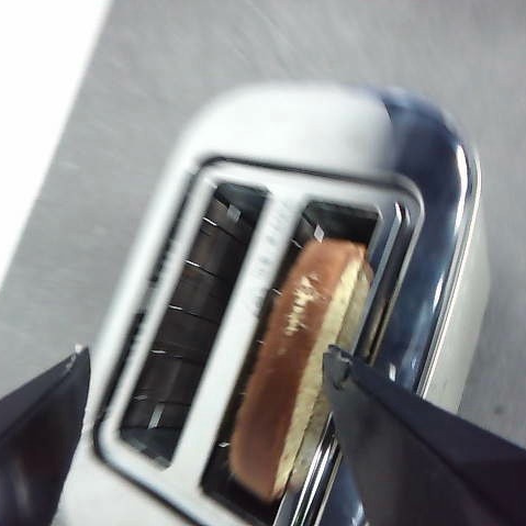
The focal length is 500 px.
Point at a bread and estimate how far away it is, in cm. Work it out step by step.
Pixel: (315, 314)
Opposite edges: (255, 493), (340, 240)
Apparent size = √((340 − 255)² + (493 − 240)²) = 267 px
True size ≈ 10.4 cm
Depth = focal length × true size ÷ apparent size = 500 × 10.4 ÷ 267 = 19.5 cm
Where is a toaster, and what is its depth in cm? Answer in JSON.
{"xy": [281, 166], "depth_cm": 24.0}
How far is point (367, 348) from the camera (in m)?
0.20
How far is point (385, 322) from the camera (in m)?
0.20
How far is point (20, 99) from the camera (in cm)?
57.0
